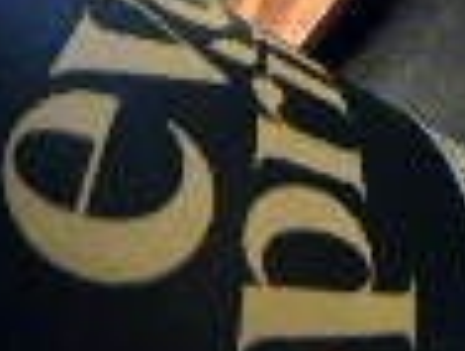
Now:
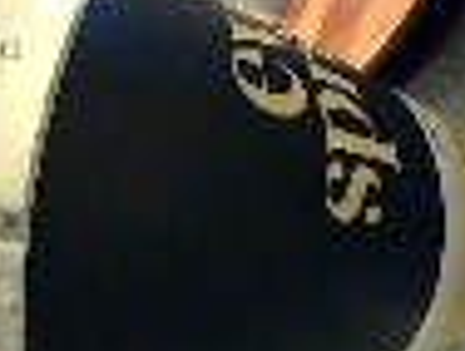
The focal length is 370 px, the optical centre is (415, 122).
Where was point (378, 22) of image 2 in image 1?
[306, 13]
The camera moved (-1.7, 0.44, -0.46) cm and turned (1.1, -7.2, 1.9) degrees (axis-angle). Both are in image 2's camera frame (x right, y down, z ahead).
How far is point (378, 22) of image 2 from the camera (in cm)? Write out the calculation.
Same point in image 1: (306, 13)
Lens distortion: too large to triangulate
Depth by eye ~ 23.7 cm
